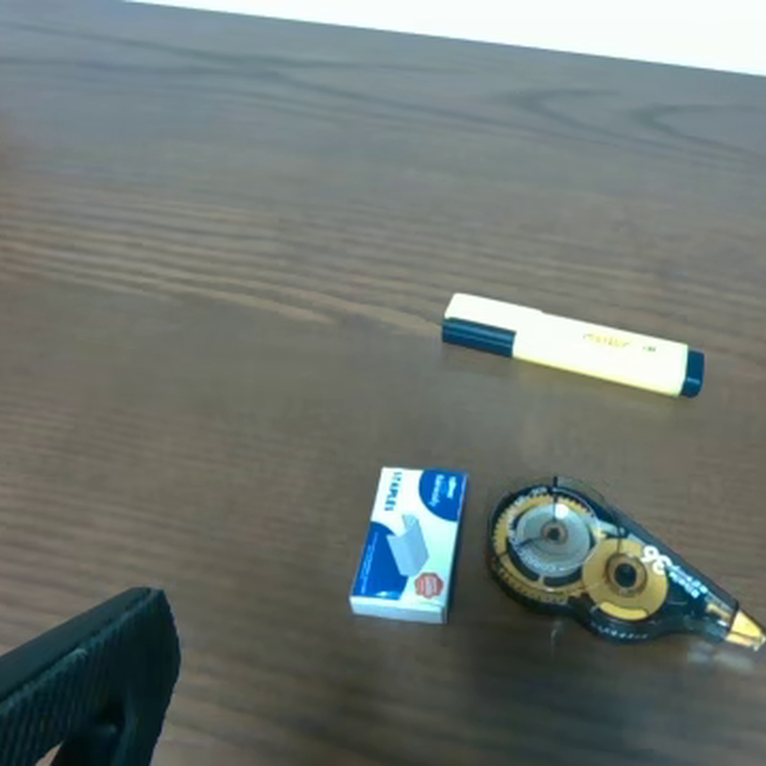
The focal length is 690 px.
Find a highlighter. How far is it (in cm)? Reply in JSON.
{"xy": [490, 326], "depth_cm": 30.8}
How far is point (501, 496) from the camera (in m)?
0.263
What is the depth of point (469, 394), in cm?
29.7
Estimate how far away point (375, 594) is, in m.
0.219
